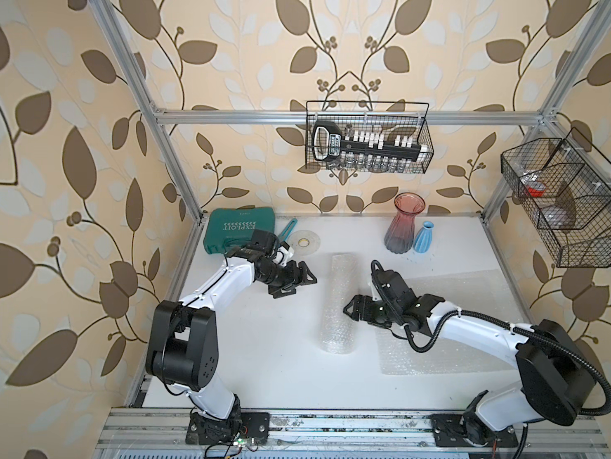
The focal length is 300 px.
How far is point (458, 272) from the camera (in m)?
1.065
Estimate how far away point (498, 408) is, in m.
0.583
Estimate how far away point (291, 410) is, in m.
0.789
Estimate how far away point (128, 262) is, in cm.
85.2
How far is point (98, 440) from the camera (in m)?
0.743
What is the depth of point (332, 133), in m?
0.831
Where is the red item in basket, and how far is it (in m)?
(534, 189), 0.821 m
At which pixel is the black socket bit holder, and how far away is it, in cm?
(359, 149), 85.2 cm
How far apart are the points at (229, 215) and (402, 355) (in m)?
0.792
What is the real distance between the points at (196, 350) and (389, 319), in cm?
44.4
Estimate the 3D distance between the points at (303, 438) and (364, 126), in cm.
88.1
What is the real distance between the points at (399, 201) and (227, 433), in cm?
79.8
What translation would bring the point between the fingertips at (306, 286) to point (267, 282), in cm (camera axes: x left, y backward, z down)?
9.3, 11.0, -2.5
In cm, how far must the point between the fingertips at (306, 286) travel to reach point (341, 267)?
14.8
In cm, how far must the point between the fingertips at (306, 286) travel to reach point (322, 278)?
15.9
